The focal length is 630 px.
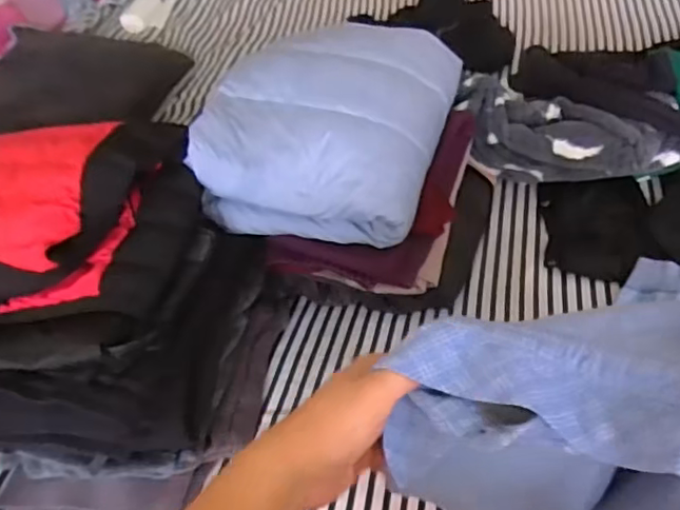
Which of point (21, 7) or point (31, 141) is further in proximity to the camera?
point (21, 7)

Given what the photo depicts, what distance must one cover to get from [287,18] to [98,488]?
1.242m

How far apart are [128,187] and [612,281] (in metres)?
0.612

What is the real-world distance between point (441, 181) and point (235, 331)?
322 millimetres

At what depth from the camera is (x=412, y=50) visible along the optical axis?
2.841 feet

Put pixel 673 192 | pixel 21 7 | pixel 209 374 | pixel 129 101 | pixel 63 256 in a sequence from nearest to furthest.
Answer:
pixel 63 256 < pixel 209 374 < pixel 673 192 < pixel 129 101 < pixel 21 7

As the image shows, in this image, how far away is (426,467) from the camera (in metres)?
0.359

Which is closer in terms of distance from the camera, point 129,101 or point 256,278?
point 256,278

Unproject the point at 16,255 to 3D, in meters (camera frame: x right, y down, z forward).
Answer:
(-0.280, 0.002, 0.607)

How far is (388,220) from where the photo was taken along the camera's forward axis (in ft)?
2.370

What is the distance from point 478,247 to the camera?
94.1 centimetres

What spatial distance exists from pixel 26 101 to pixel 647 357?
1318 millimetres

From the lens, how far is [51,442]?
684mm

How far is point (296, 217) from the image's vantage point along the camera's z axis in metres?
0.749

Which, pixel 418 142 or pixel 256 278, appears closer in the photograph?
pixel 418 142

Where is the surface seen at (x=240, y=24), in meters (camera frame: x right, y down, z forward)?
(-0.229, -0.556, 1.624)

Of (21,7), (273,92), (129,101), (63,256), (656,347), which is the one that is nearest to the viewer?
(656,347)

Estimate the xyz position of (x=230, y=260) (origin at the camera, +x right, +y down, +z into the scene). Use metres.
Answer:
(-0.124, 0.008, 0.766)

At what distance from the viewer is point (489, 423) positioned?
362 mm

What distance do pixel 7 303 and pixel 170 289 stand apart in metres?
0.154

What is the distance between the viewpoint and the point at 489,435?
35.0 cm

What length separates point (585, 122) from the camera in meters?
0.896

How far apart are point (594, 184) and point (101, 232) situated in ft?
2.344
